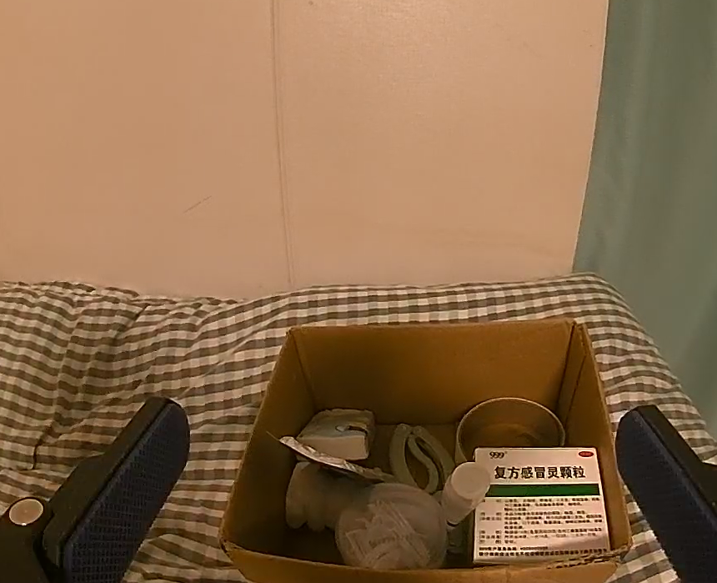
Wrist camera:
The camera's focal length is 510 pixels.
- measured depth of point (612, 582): 268 mm
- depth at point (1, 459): 406 mm
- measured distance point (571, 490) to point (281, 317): 320 mm
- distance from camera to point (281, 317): 496 mm
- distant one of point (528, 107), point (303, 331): point (528, 107)
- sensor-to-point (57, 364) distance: 489 mm
